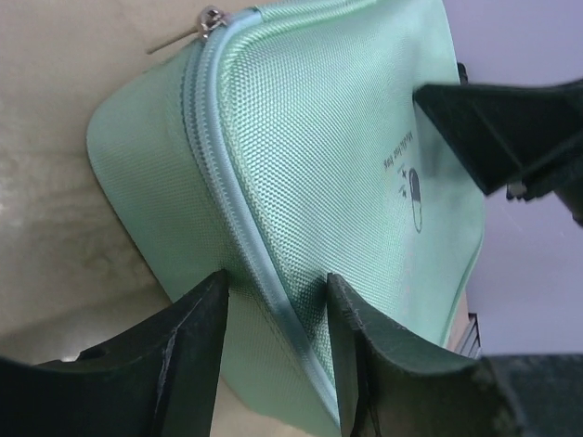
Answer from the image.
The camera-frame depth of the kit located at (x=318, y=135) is 141 millimeters.
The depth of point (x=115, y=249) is 170 millimeters.
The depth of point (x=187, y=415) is 91 millimeters.
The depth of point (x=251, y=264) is 116 millimeters.
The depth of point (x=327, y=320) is 139 millimeters.
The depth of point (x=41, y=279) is 145 millimeters.
